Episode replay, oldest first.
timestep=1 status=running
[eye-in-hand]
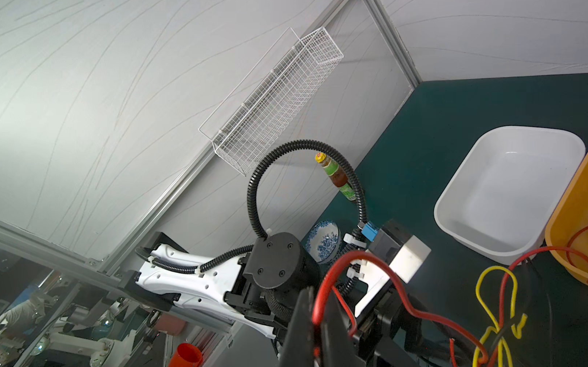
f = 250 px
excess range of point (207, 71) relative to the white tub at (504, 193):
18.1 centimetres
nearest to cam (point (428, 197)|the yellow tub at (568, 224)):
the yellow tub at (568, 224)
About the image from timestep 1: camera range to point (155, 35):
57.4 centimetres
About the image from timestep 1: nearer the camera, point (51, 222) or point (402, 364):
point (402, 364)
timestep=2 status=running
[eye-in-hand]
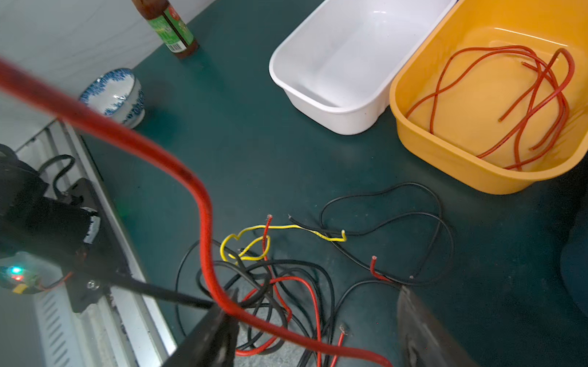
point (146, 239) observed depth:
35.4 centimetres
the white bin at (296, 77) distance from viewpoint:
36.2 centimetres
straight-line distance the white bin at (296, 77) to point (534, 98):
29.7 centimetres
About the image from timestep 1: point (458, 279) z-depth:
43.7 centimetres
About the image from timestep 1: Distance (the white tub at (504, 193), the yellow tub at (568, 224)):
11.7 centimetres
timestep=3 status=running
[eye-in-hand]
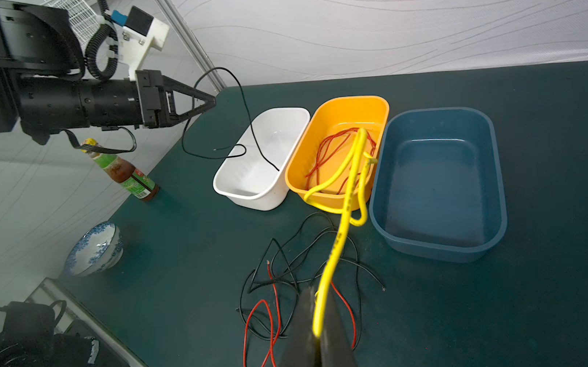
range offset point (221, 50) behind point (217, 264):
35.9 centimetres
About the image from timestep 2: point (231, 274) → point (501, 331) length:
26.0 centimetres
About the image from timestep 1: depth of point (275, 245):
27.9 centimetres
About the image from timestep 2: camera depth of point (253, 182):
33.4 centimetres
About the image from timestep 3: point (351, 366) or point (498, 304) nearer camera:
point (351, 366)
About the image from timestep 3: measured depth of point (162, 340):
45.3 centimetres
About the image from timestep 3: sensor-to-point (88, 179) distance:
71.9 centimetres
